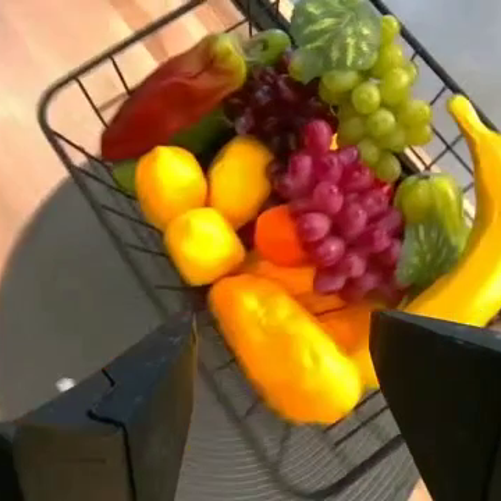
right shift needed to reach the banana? Yes
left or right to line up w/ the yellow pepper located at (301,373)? Right
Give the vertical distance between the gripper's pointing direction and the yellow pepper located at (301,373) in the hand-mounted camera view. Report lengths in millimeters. 101 millimeters down
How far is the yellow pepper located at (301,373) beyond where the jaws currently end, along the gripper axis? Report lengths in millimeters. 123 millimeters
